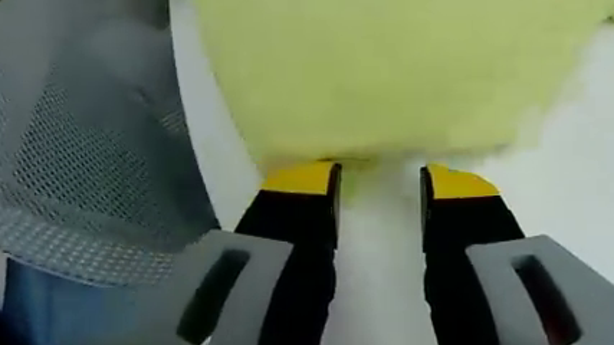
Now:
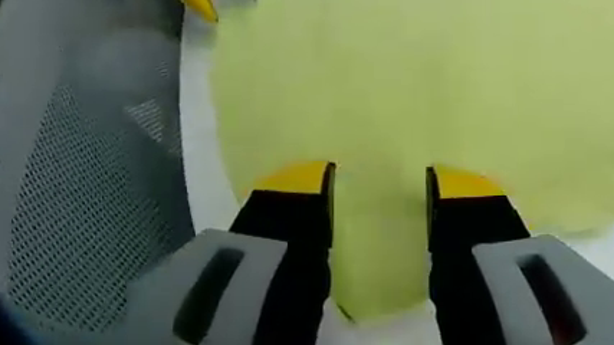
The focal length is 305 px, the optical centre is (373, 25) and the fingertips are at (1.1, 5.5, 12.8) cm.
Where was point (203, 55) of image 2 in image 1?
[188, 1]
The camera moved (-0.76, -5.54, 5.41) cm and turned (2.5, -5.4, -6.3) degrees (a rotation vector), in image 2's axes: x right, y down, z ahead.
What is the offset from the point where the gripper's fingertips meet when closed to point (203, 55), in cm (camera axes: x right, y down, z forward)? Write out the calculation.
Match in image 1: (188, 1)
Lens distortion: too large to triangulate
Estimated depth ≈ 23.1 cm
Right of the camera ≈ -14.5 cm
Down from the camera ≈ 2.6 cm
From the fingertips = (right, down, depth) - fingertips = (-14.5, 2.6, 23.1) - (1.1, 5.5, 12.8) = (-15.6, -2.9, 10.3) cm
Between the fingers? no
